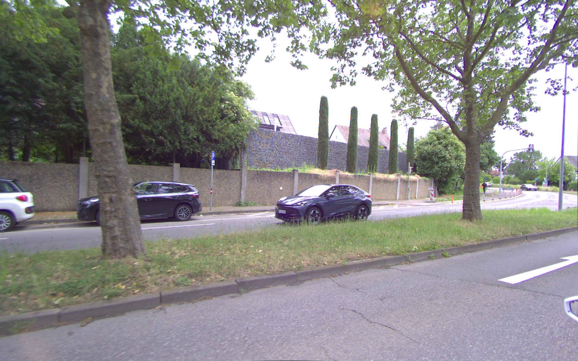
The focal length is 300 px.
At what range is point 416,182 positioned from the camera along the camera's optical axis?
100 ft

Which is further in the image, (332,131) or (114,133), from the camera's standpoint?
(332,131)

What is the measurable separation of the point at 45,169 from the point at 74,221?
330 cm

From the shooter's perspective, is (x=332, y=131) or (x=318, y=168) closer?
(x=318, y=168)

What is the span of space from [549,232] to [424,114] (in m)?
5.57

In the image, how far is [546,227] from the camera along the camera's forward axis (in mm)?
9826

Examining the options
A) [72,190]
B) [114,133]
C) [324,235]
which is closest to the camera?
[114,133]

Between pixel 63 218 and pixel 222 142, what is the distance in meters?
8.25

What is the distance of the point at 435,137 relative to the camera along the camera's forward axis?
111 feet

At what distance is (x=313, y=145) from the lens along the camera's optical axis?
25.5 metres

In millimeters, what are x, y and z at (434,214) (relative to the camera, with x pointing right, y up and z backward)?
(5591, -1203, -11552)

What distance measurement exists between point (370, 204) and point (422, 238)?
622 cm

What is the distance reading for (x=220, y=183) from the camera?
1724 cm

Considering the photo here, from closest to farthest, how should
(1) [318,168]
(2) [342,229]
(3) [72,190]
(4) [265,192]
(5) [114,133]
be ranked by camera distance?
(5) [114,133]
(2) [342,229]
(3) [72,190]
(4) [265,192]
(1) [318,168]

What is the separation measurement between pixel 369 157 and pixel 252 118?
1300cm

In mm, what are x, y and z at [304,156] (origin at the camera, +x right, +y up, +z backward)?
(1086, 2091, -24999)

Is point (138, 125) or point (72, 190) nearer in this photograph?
point (72, 190)

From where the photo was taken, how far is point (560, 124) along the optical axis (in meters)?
16.5

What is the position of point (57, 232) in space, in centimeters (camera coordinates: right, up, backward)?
(-659, -136, -835)

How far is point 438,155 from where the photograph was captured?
32.5m

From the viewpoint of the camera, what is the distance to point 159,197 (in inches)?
460

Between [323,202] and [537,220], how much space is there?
7840mm

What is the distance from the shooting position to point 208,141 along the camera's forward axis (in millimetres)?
17737
